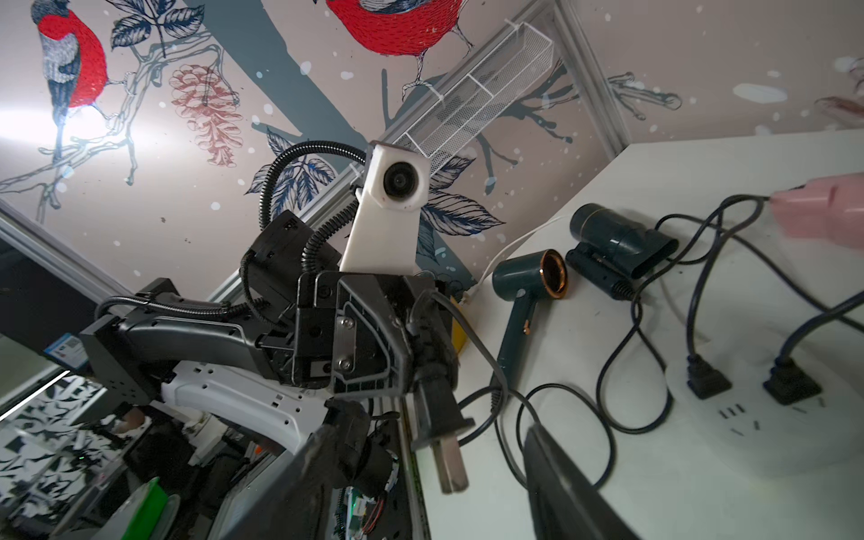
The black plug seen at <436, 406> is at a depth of 107 millimeters.
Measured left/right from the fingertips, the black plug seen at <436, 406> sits 2 millimeters to the right.
